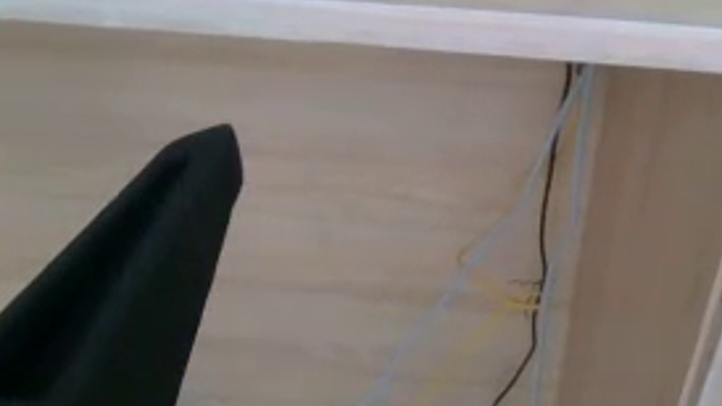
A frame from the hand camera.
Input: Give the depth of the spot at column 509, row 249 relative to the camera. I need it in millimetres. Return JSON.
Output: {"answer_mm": 965}
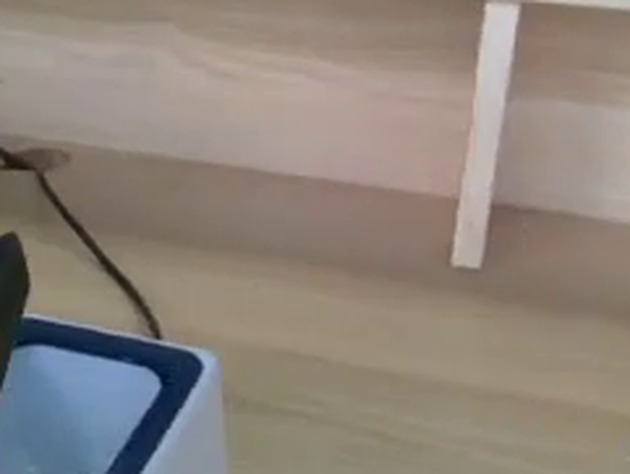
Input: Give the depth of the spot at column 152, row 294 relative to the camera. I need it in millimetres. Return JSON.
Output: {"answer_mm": 479}
